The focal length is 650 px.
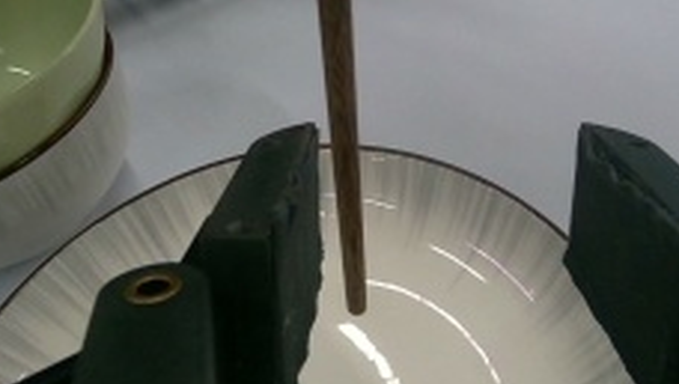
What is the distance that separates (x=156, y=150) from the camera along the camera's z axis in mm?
287

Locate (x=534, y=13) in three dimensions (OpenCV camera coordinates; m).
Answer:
(0.101, -0.092, 0.322)

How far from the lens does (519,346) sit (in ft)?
0.615

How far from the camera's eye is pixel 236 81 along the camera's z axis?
312 mm

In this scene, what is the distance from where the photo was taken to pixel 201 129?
11.51 inches

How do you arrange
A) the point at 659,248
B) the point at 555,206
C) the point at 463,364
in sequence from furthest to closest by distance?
the point at 555,206 > the point at 463,364 > the point at 659,248

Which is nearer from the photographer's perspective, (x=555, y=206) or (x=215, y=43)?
(x=555, y=206)

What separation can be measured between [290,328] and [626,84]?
0.813 feet

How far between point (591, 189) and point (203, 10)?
1.008 ft

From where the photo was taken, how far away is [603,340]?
0.555 ft

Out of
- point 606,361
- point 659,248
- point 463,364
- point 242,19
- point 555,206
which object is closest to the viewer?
point 659,248

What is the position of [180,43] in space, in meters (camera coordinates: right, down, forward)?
(-0.082, -0.078, 0.338)

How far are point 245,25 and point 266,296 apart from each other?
28.9 cm

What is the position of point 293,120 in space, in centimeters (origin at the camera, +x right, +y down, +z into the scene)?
(-2.0, -3.2, 28.9)

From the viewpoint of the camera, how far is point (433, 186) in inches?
8.18

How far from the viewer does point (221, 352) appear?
7.8 cm

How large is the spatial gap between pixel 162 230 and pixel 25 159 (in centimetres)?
4.5

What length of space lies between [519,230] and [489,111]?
0.323 feet

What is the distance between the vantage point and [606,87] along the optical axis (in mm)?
279

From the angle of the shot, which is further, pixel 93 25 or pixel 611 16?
pixel 611 16

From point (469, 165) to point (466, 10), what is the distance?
11.2 centimetres

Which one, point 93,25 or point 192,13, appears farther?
point 192,13

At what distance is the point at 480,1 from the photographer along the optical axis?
1.096 ft
